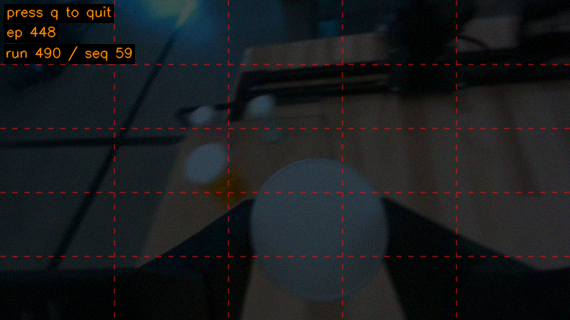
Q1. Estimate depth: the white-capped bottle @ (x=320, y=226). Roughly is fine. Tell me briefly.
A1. It's about 9 cm away.

